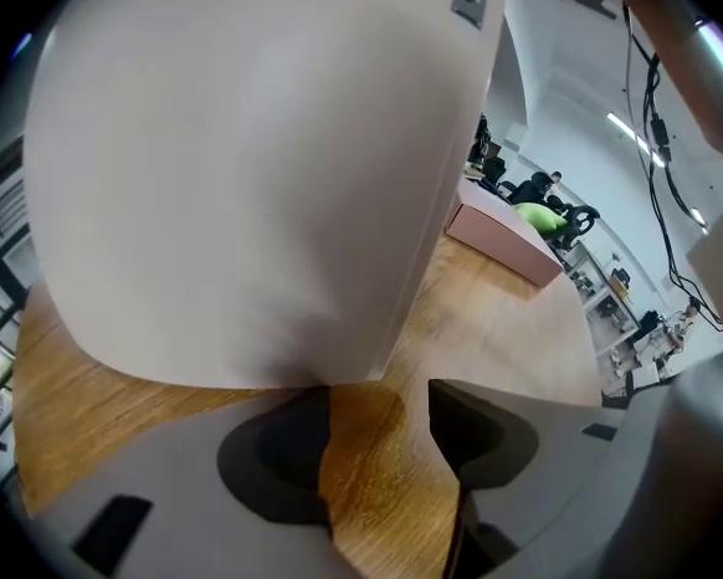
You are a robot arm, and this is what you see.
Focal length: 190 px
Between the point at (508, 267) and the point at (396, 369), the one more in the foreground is the point at (396, 369).
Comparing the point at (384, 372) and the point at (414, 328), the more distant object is the point at (414, 328).
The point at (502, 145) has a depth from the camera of 295.0 cm.
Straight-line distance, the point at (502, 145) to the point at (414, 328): 531.7 cm.
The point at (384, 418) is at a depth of 10.5 cm.
